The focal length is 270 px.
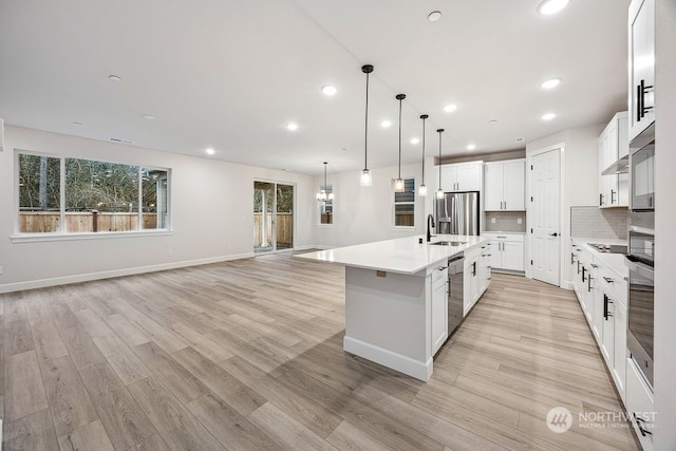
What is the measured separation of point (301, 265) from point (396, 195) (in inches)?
142

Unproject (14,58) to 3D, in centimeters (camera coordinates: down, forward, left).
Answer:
(-158, 253, 307)

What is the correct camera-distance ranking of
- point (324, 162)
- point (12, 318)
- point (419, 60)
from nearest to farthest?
1. point (419, 60)
2. point (12, 318)
3. point (324, 162)

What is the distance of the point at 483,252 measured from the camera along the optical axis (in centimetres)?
393

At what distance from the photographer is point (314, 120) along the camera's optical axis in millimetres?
4238

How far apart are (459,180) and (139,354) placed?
653 centimetres

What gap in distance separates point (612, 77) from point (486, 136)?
2236mm

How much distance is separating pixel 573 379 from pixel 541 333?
901mm

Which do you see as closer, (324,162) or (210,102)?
(210,102)

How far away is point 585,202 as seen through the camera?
14.6ft

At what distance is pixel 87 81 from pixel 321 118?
9.20 feet

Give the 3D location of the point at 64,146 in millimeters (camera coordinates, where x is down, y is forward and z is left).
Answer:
(-1466, 4938, 5052)

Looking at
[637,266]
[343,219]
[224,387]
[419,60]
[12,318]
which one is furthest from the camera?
[343,219]

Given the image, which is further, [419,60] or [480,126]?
[480,126]

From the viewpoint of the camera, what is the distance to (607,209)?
4.30 metres

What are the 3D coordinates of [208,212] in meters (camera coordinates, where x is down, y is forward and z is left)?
(-0.34, 7.05, 3.42)

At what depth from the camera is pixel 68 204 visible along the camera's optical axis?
508cm

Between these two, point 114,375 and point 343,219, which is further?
point 343,219

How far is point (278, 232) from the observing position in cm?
955

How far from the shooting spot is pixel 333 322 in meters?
3.22

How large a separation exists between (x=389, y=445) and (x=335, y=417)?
0.37 meters

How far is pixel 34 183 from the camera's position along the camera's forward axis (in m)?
4.75

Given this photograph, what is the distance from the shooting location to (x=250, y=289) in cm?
461
